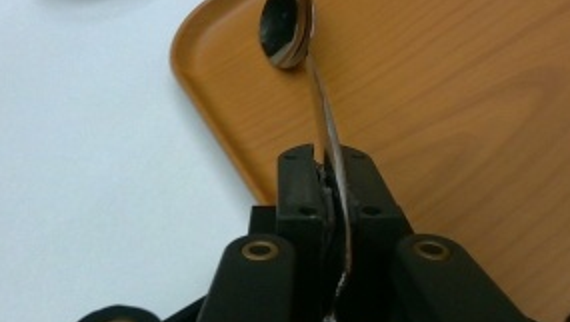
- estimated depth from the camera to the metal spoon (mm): 189
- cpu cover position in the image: cpu cover not visible
